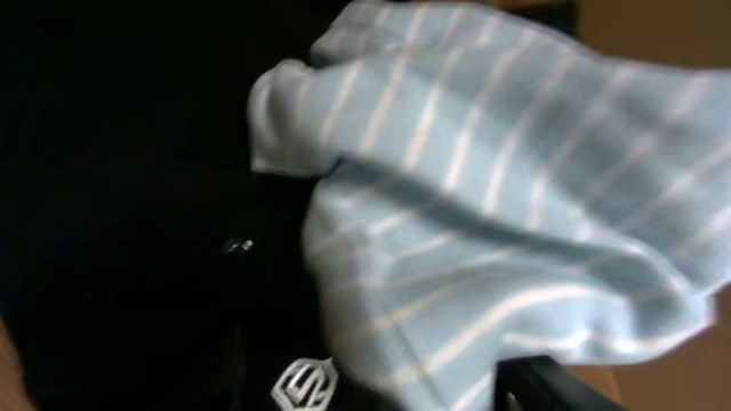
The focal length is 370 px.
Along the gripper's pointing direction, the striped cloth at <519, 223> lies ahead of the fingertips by 0.6 centimeters.
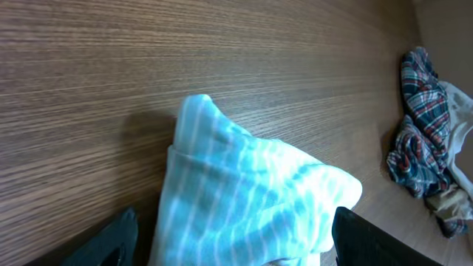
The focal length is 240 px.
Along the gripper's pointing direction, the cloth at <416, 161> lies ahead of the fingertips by 23.3 centimeters.
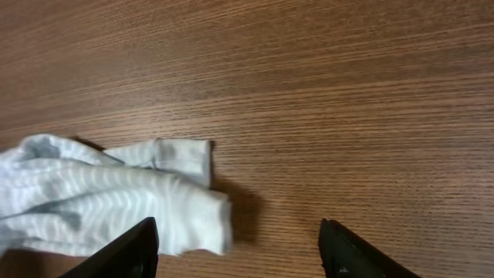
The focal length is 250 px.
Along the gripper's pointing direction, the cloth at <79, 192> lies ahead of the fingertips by 8.8 centimeters.
